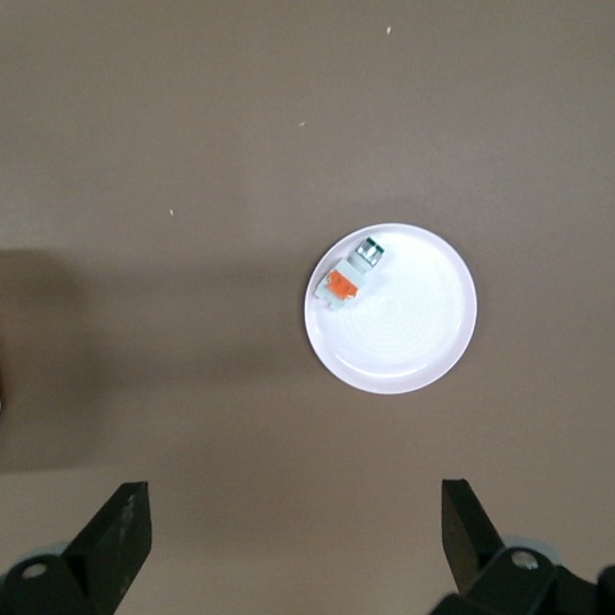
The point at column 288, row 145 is 0 millimeters above the table.
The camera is 543 millimeters above the table.
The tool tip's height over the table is 391 millimeters.
